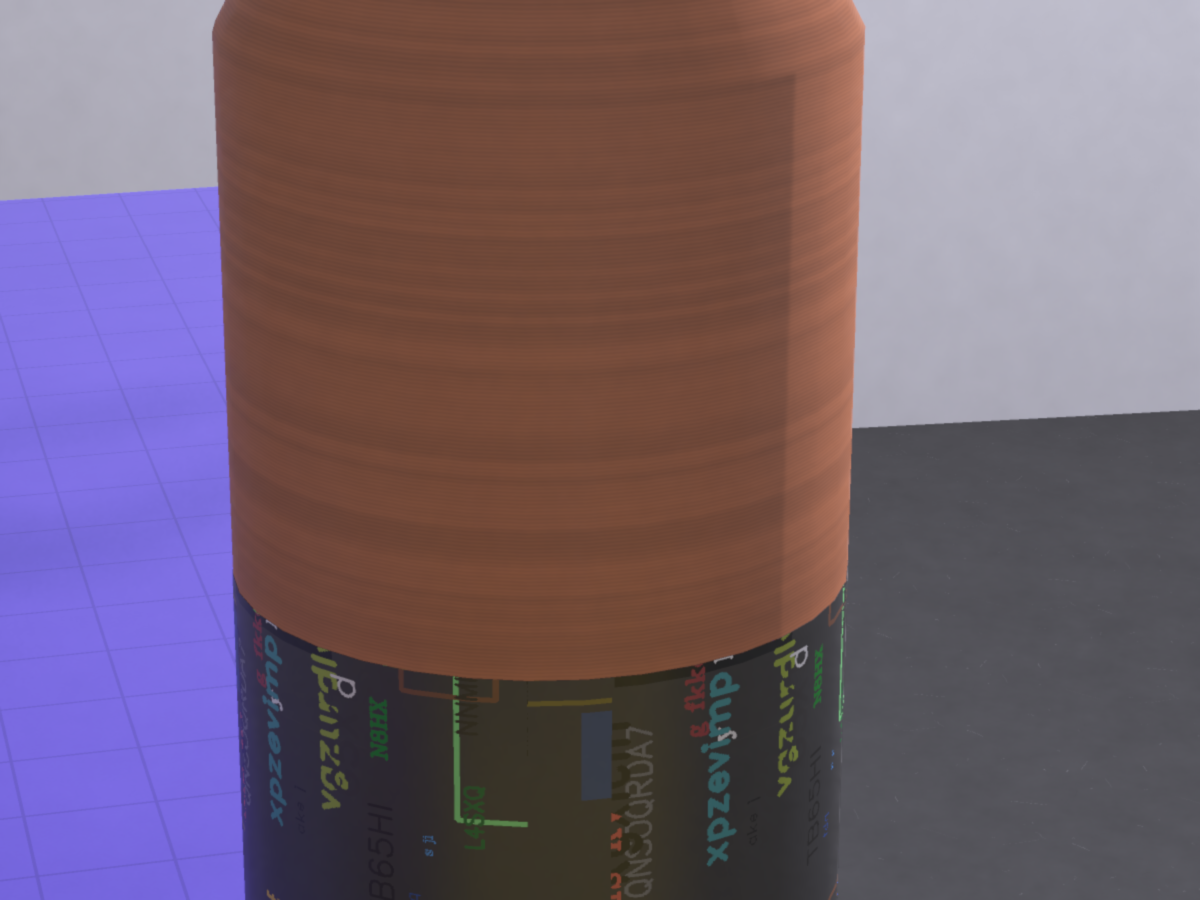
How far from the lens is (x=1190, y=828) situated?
8.145 feet

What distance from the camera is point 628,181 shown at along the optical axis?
1.247ft

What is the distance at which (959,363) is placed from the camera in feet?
11.167

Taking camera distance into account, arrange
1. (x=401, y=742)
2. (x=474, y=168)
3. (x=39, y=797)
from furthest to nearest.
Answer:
(x=39, y=797)
(x=401, y=742)
(x=474, y=168)

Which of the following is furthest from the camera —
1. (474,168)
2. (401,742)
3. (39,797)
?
(39,797)

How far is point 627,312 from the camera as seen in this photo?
0.386m

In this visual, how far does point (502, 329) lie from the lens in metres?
0.385

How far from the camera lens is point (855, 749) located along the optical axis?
262.1cm

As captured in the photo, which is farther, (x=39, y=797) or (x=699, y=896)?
(x=39, y=797)

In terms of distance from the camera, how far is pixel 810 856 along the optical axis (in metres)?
0.434

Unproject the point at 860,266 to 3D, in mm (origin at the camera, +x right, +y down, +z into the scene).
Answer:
(283, -200, 3346)

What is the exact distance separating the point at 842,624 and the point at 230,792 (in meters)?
0.317

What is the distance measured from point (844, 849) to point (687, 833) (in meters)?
2.057

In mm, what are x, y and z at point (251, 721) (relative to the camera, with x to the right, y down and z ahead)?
(-49, 38, 432)

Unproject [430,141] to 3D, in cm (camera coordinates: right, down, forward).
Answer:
(-2.1, -3.8, 37.9)

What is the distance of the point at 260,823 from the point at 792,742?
0.250 ft

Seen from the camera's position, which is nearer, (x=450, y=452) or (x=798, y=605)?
(x=450, y=452)

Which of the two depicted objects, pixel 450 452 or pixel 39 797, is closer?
pixel 450 452

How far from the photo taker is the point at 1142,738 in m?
2.644

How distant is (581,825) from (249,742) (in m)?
0.054

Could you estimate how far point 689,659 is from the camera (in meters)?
0.405

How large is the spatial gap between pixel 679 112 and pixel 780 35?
19mm

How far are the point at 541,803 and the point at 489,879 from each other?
13mm
